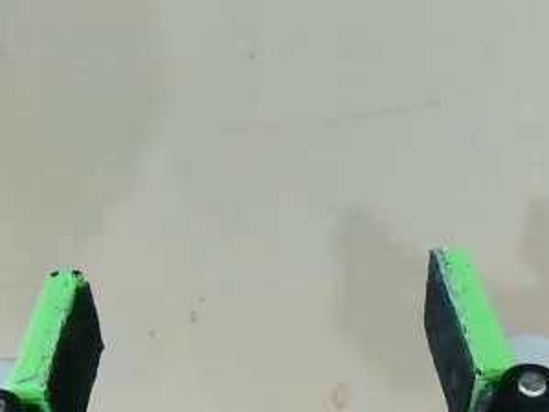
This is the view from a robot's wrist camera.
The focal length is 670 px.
(1) How do the spot at pixel (318,354) and the spot at pixel (56,26) compare, which is closer to the camera?
Solution: the spot at pixel (318,354)
(2) How far apart, point to point, are the spot at pixel (520,291) and the spot at pixel (548,30)? Round it.
Solution: ~10 cm
(3) What's the depth to the spot at pixel (417,138)? Round it.
Solution: ~26 cm
(4) Is the spot at pixel (313,387) nearer to the point the photo was taken from than the spot at pixel (520,291)? Yes or no?
Solution: no
